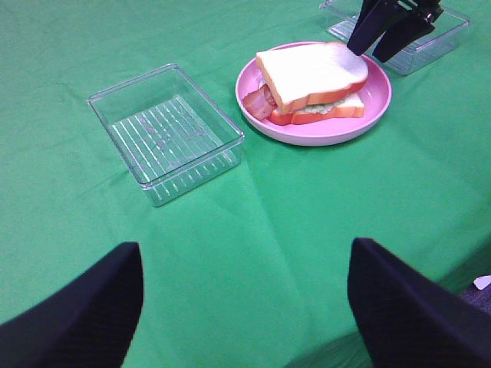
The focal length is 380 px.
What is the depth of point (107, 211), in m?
0.44
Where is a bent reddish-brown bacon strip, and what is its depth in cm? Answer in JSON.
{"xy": [259, 103], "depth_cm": 50.8}
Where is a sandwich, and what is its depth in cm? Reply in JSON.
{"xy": [311, 83], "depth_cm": 49.3}
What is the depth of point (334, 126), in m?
0.51
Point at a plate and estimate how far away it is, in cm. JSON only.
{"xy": [334, 130], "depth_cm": 50.0}
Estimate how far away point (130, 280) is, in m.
0.11
